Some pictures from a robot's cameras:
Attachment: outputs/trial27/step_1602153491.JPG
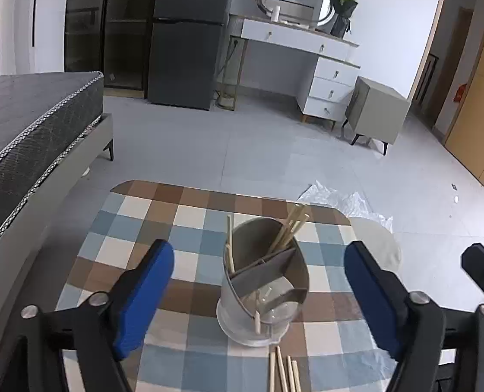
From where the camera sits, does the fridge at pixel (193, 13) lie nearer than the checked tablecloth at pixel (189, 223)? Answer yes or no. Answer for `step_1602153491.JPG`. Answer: no
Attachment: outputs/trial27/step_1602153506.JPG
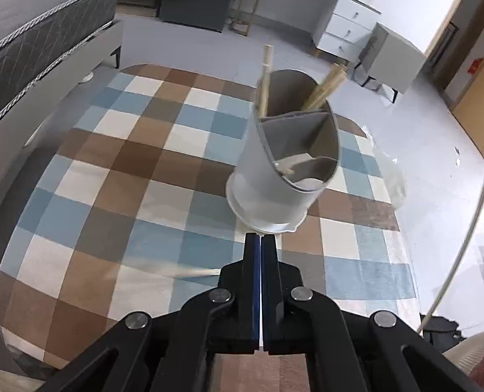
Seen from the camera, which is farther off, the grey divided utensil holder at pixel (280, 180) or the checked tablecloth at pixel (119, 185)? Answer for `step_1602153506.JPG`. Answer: the checked tablecloth
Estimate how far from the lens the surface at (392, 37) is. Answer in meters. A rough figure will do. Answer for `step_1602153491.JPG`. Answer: 1.8 m
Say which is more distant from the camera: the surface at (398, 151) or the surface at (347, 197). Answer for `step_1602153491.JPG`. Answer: the surface at (398, 151)
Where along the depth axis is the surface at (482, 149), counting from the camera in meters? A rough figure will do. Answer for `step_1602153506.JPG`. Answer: 1.9 m
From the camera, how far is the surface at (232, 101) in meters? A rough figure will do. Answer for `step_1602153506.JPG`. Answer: 0.5 m
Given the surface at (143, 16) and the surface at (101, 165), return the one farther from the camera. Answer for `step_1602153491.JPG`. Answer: the surface at (143, 16)
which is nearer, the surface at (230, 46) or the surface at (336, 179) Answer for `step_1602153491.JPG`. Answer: the surface at (336, 179)
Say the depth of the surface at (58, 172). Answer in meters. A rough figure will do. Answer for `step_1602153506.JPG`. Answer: 0.3 m
